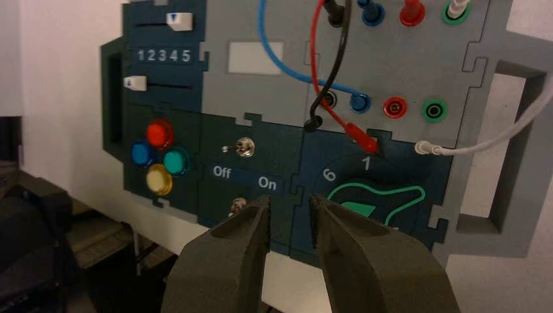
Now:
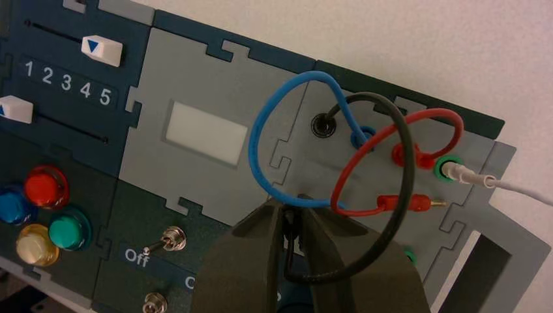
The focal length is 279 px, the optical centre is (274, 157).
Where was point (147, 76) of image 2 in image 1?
[209, 30]
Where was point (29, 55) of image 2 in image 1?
[139, 46]
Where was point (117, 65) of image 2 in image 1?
[190, 29]
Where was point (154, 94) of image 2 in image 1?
[216, 42]
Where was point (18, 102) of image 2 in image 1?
[137, 77]
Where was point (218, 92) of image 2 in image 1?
[257, 23]
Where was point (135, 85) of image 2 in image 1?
[203, 40]
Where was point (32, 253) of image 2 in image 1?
[156, 184]
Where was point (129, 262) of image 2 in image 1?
[217, 177]
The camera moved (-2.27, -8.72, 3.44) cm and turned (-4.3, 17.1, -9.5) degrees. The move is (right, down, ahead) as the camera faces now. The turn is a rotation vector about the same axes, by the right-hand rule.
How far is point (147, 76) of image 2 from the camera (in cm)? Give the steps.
In image 1: (209, 30)
Lens distortion: small
Without the rotation = (209, 30) rotated by (4.3, -17.1, 9.5) degrees = (136, -31)
Disparity in y = -31 - 76 = -107 px
Pixels from centre = -31 - 157 = -188 px
Depth = (focal length · move down - pixels from centre · move ahead) / disparity = (279 · (-8.72) - (-188) · 3.44) / (-107) = (-2432.88 - (-646.72)) / (-107) = -1786.16 / (-107) = 16.7 cm
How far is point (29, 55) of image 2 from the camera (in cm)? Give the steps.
In image 1: (139, 46)
Lens distortion: small
Without the rotation = (139, 46) rotated by (4.3, -17.1, 9.5) degrees = (36, -42)
Disparity in y = -42 - 55 = -97 px
Pixels from centre = -42 - 157 = -199 px
Depth = (focal length · move down - pixels from centre · move ahead) / disparity = (279 · (-8.72) - (-199) · 3.44) / (-97) = (-2432.88 - (-684.56)) / (-97) = -1748.32 / (-97) = 18.0 cm
